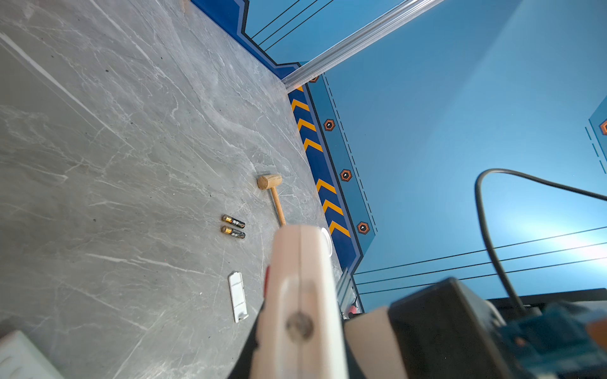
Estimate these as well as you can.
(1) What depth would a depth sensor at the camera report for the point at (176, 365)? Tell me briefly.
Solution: It's about 0.220 m away.
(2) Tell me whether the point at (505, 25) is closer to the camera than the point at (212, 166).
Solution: no
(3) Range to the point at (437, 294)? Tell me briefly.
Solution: It's about 0.068 m away.
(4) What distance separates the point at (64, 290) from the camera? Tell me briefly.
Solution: The camera is 0.167 m from the point at (64, 290).
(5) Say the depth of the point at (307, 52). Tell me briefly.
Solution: 0.772 m or so.
